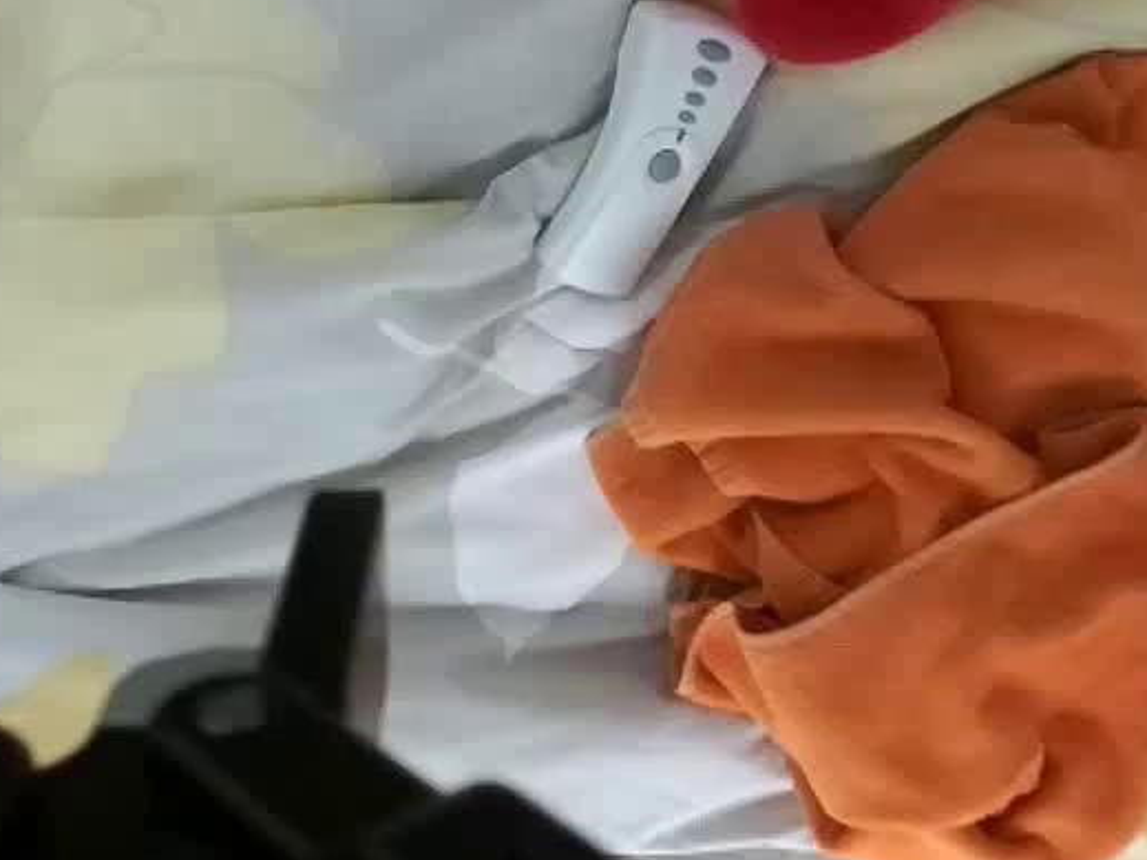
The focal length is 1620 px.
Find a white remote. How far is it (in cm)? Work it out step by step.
Location: (688, 65)
Endpoints: (597, 292), (709, 11)
Apparent size = √((709 − 597)² + (292 − 11)²) = 302 px
Physical size ≈ 13.0 cm
Distance from the camera = focal length × physical size / apparent size = 1620 × 13.0 / 302 = 69.7 cm
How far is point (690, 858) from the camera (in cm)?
86.6
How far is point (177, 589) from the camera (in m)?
0.75
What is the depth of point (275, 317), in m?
0.67
